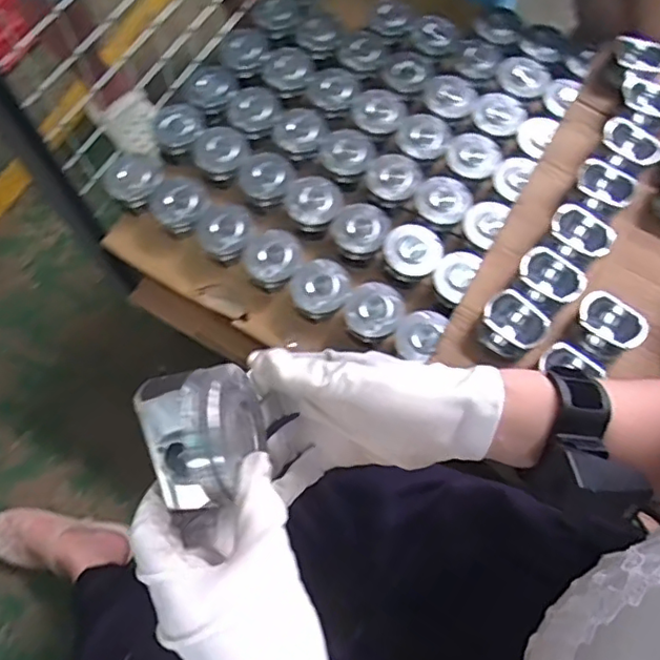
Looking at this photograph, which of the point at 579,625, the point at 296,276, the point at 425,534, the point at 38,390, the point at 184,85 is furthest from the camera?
the point at 38,390

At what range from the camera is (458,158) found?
84.7 cm

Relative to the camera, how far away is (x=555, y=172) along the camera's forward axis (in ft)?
2.736

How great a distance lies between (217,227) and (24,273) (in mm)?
610

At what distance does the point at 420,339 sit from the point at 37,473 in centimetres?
77.4

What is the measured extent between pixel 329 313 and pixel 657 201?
456 mm

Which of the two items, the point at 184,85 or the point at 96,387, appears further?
the point at 96,387

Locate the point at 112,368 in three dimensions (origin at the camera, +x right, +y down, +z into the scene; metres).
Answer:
(-0.424, 0.075, 1.193)

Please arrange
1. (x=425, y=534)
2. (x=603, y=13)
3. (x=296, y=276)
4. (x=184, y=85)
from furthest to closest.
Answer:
(x=603, y=13) > (x=184, y=85) > (x=296, y=276) > (x=425, y=534)

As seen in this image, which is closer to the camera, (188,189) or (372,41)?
(188,189)

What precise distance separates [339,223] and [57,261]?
68.8 centimetres

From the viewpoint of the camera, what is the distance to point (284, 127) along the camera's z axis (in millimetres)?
858

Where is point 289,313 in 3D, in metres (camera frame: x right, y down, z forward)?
(-0.054, -0.021, 0.809)

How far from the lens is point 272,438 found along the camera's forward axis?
1.254ft

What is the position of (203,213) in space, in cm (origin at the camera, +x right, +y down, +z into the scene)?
(-16.9, -15.5, 81.6)

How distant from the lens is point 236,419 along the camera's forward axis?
1.081ft

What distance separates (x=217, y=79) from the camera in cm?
88.8

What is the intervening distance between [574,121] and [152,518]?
0.796 m

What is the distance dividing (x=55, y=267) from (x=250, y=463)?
1.052 m

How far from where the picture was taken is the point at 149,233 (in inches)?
33.31

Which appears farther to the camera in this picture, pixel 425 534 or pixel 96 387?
pixel 96 387

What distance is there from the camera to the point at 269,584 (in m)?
0.298

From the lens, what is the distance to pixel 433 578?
1.679 ft
